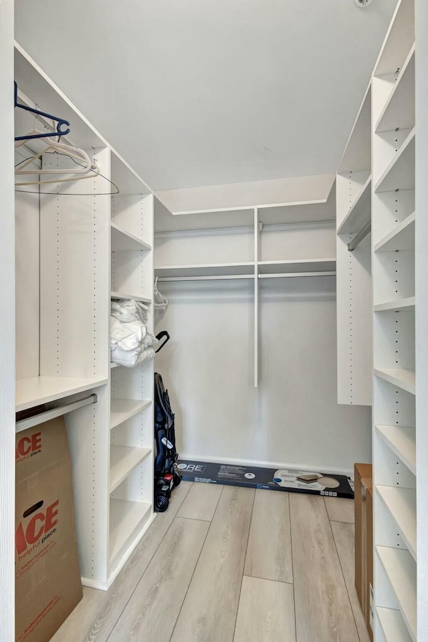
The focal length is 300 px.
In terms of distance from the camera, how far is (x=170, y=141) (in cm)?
201

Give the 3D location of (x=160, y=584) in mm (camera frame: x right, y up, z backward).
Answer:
(-253, -1253, -1419)

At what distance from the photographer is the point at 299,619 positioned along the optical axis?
1.26 m

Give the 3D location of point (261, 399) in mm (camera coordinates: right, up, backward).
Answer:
(409, -682, -2594)

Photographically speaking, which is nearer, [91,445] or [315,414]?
[91,445]

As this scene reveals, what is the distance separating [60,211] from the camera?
1454 millimetres

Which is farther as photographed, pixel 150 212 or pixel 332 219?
pixel 332 219

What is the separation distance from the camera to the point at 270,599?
53.3 inches

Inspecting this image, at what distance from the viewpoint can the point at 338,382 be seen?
171 centimetres

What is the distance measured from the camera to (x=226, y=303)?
8.64 ft

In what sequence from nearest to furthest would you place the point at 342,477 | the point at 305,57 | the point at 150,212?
1. the point at 305,57
2. the point at 150,212
3. the point at 342,477

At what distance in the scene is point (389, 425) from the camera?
3.43ft

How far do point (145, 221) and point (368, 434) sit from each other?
2.34 m

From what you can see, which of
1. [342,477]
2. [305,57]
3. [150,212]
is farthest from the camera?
[342,477]

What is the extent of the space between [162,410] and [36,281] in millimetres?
1174

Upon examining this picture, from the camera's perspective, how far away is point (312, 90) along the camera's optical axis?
5.17 ft

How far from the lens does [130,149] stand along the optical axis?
212 cm

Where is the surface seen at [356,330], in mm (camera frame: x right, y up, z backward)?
(811, -55, -1705)

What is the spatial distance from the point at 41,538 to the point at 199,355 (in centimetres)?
171

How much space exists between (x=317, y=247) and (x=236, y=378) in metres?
1.31

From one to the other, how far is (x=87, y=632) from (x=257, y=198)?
2786 mm

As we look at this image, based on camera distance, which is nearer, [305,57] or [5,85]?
[5,85]

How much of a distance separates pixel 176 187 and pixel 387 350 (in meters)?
2.27
